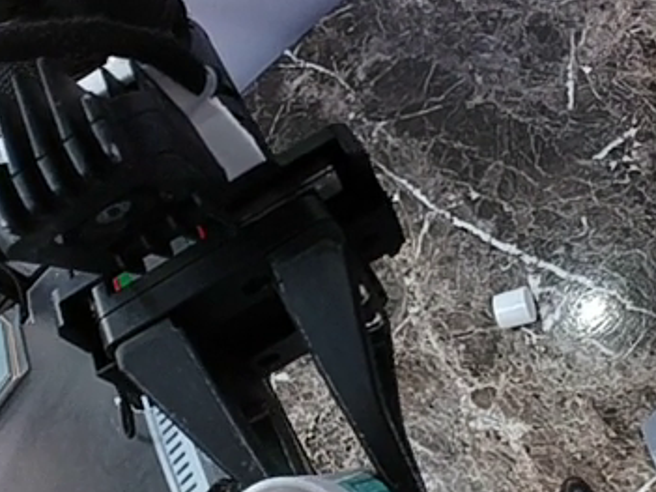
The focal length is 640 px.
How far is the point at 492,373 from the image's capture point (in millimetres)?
402

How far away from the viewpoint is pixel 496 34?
0.551 metres

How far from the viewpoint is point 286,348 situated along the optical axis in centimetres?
19.0

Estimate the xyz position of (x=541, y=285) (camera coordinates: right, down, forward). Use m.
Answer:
(0.141, 0.028, 0.411)

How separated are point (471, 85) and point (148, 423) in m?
0.420

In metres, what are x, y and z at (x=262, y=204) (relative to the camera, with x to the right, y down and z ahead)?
(-0.018, -0.011, 0.174)

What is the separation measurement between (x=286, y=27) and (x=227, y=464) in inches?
27.73

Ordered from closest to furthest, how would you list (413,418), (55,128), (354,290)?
(55,128) → (354,290) → (413,418)

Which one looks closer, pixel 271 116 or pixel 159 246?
pixel 159 246

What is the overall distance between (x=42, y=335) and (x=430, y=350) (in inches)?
20.97

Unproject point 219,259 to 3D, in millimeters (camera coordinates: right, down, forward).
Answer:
(-28, 4, 166)

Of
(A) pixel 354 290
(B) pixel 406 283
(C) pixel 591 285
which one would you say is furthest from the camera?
(B) pixel 406 283

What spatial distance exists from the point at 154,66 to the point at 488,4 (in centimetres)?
54.0

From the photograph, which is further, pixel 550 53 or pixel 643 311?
pixel 550 53

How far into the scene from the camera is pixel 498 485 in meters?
0.364

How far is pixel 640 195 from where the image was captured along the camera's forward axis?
396 mm

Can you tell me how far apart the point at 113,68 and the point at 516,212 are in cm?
38.6

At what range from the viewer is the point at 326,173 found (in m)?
0.175

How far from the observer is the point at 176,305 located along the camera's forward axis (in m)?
0.163

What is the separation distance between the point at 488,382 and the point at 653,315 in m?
0.113

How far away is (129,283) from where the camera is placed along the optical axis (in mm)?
170

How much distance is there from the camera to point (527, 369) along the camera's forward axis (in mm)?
389

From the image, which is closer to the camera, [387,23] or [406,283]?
[406,283]
